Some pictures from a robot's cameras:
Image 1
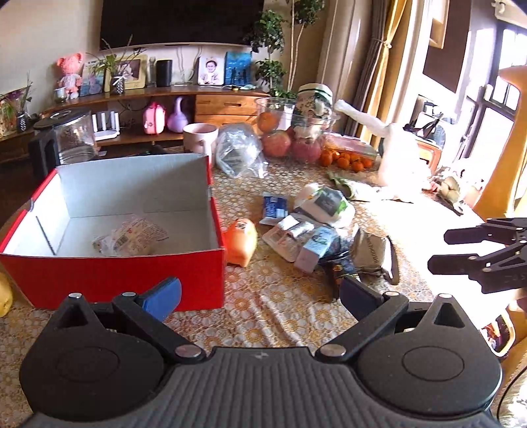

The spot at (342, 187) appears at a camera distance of fifty-eight centimetres.
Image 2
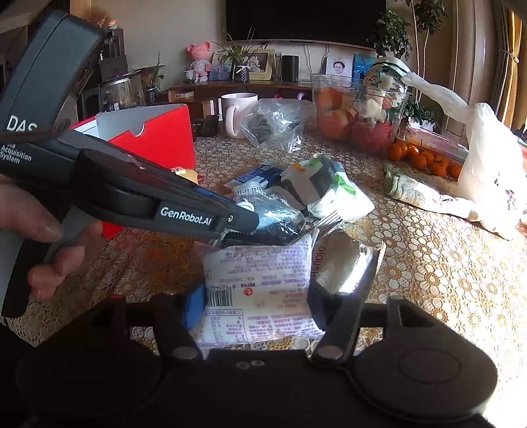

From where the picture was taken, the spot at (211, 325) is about twelve centimetres away.
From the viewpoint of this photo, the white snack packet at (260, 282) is thirteen centimetres away.
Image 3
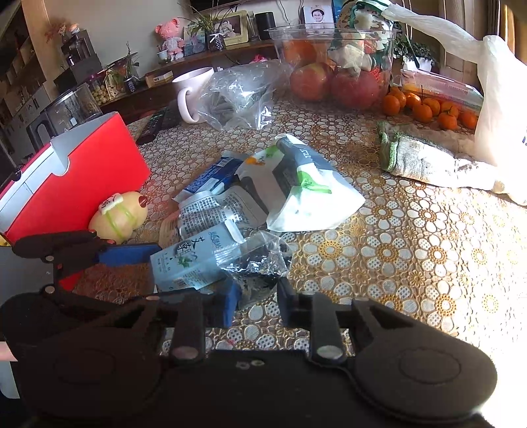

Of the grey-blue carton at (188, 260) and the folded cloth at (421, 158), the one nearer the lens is the grey-blue carton.
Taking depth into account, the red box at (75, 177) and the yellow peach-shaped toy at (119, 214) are eight centimetres apart.
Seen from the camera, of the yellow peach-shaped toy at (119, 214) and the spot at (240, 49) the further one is the spot at (240, 49).
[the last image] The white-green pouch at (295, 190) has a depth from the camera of eighteen centimetres.
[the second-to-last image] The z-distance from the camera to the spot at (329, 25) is one hundred twenty-six centimetres.
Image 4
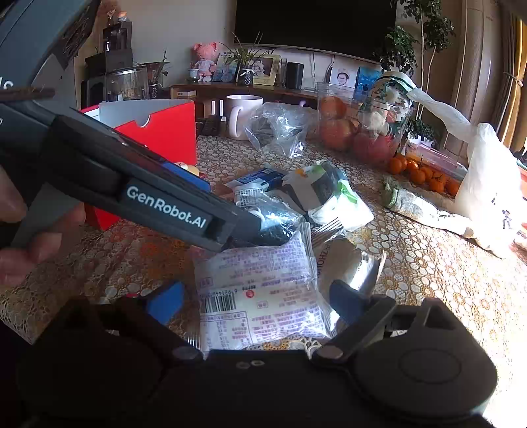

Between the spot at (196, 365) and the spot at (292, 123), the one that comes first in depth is the spot at (196, 365).
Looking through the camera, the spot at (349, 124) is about forty-eight centimetres away.
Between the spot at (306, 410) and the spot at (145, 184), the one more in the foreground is the spot at (306, 410).
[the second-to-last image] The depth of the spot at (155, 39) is one hundred fifty-two centimetres.
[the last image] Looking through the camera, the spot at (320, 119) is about fifty-two centimetres away.
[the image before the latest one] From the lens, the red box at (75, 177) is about twenty-two centimetres away.
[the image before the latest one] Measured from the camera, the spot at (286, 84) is forty-two centimetres away.
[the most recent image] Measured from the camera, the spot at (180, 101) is thirty-four centimetres away.
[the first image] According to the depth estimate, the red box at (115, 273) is twenty centimetres from the camera.
